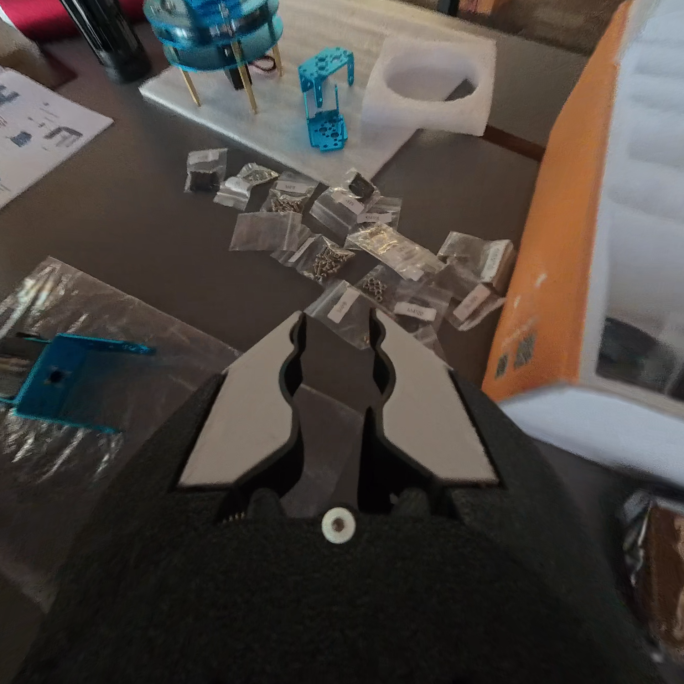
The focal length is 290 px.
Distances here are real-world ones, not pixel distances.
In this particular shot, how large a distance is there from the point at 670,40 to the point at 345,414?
336 mm

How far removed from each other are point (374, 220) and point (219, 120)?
8.56 inches

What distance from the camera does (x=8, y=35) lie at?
1.366 feet

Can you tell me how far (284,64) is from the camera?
0.339 m

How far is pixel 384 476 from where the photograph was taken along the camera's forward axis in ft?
0.248

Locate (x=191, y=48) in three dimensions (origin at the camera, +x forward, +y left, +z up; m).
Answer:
(0.265, 0.139, 0.270)

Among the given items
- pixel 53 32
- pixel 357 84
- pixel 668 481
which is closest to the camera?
pixel 668 481

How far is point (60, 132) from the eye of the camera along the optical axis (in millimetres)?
324

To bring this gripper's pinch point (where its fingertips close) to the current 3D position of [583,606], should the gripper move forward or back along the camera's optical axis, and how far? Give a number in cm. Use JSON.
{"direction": "back", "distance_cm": 10.7}

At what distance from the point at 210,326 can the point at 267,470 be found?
18.1cm

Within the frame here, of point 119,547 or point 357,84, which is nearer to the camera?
point 119,547

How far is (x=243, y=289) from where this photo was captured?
23.1cm

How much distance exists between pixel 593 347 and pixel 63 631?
0.553 ft

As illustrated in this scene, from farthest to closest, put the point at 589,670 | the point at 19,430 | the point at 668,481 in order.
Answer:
the point at 19,430, the point at 668,481, the point at 589,670

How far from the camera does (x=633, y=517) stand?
147mm

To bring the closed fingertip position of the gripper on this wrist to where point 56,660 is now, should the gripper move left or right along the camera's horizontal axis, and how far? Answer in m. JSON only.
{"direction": "left", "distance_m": 0.039}

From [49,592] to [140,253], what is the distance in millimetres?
238

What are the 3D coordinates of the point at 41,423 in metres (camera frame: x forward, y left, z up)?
(0.200, 0.209, -0.056)

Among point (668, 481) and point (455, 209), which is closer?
point (668, 481)

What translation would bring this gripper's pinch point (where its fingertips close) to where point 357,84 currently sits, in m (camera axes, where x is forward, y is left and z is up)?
(0.164, -0.018, 0.269)

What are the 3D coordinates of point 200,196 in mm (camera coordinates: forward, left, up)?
(273, 135, 138)

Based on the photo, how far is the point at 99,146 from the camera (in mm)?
310

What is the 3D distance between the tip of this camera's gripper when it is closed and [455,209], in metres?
0.170

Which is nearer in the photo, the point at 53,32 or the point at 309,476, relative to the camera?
the point at 309,476

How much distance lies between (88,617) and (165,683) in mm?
19

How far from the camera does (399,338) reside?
4.34 inches

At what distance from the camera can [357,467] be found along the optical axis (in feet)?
0.582
